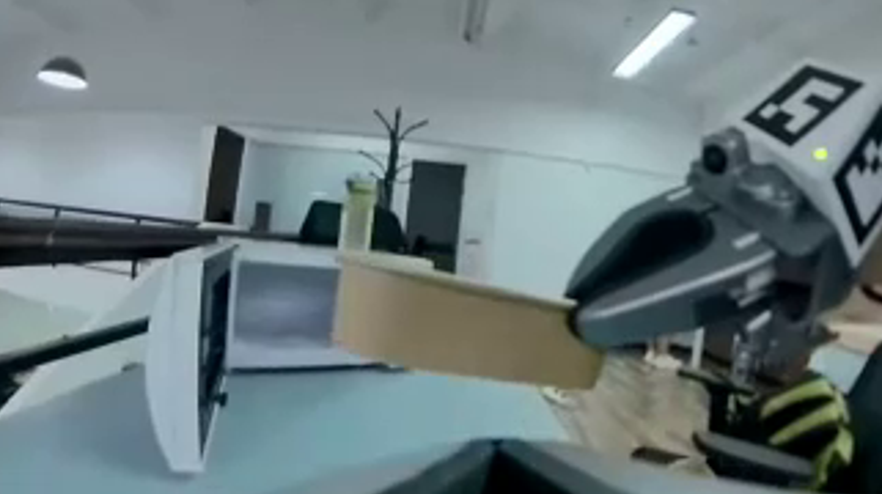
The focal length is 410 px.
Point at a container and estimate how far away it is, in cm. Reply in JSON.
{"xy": [449, 325], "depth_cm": 18.7}
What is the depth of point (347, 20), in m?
4.600
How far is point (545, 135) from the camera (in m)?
4.811
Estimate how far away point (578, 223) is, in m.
4.889
